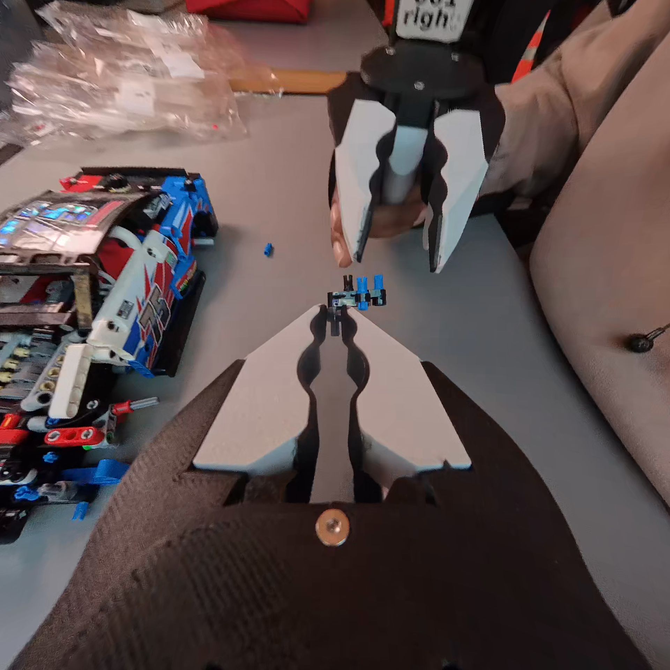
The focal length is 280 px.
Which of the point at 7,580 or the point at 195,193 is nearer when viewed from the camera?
the point at 7,580

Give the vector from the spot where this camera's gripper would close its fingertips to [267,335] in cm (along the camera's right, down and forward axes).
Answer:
(-5.1, 1.5, 6.0)

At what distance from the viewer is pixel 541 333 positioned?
22.0cm

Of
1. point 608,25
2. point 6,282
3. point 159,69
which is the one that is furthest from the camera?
point 159,69

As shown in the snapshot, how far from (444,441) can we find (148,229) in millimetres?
231

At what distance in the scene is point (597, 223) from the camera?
20.7 centimetres

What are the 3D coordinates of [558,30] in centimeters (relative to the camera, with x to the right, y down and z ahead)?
(106.8, -145.5, 134.3)

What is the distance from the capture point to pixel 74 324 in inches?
6.13

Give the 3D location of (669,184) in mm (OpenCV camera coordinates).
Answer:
(202, -91, 170)

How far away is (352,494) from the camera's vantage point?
15.4cm

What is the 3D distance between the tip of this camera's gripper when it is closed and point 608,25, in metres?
0.357

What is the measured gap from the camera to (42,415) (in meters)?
0.151

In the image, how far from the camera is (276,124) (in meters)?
0.435

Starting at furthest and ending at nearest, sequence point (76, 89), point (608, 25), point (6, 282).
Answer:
1. point (76, 89)
2. point (608, 25)
3. point (6, 282)

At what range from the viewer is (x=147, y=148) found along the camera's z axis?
0.378 m

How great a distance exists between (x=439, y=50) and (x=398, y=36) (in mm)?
28

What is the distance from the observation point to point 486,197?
0.298m

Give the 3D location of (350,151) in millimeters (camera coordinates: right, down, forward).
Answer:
(8, -93, 143)

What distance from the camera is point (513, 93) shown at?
10.36 inches

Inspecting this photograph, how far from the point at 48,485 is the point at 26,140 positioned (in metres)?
0.465

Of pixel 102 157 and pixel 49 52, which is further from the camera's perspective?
pixel 49 52

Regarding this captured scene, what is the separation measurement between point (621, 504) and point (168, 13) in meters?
1.292

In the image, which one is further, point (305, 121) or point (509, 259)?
point (305, 121)

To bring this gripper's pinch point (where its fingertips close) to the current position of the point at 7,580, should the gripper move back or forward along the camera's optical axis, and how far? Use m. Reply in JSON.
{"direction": "back", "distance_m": 0.022}

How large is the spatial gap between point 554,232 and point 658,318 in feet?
0.352

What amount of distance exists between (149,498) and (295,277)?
20.9cm

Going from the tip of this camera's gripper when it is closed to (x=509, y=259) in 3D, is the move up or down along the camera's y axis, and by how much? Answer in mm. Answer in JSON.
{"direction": "up", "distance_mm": 58}
